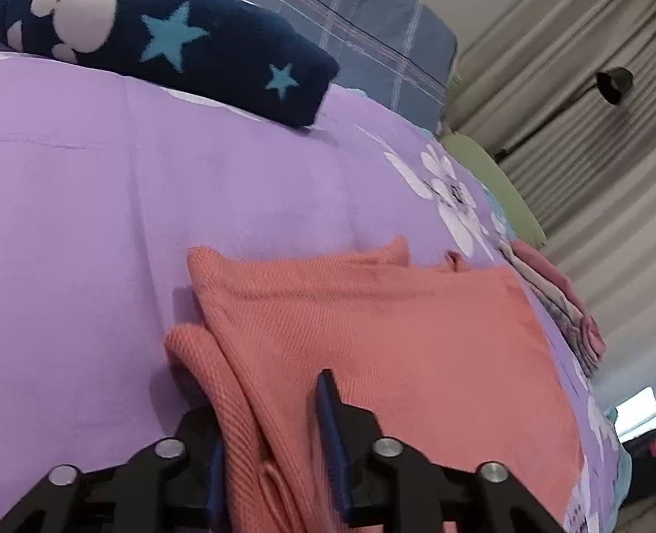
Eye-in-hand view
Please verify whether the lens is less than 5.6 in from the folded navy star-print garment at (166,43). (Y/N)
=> N
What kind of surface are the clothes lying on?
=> A bed with a floral purple cover
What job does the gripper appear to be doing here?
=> It seems to be folding or arranging clothes.
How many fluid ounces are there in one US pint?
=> 16 fluid ounces
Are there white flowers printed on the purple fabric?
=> Yes, there are
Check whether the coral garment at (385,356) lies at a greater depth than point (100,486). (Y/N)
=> Y
